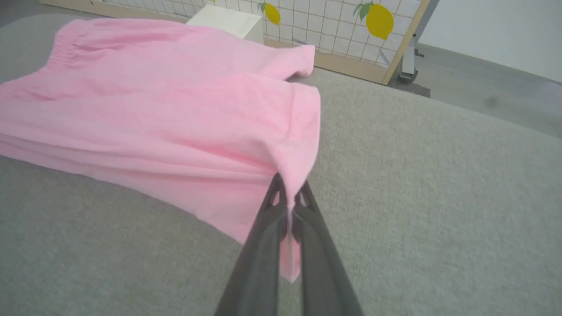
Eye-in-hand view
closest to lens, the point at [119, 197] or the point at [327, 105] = The point at [119, 197].
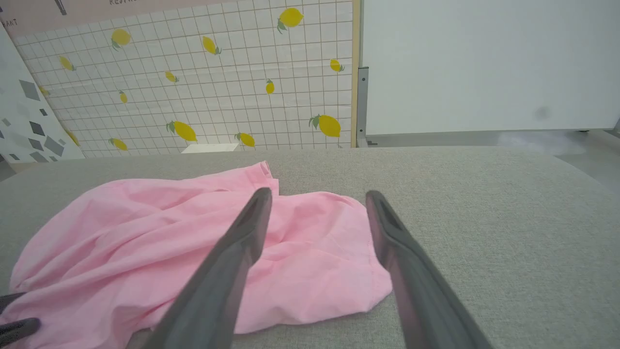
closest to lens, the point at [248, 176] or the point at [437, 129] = The point at [248, 176].
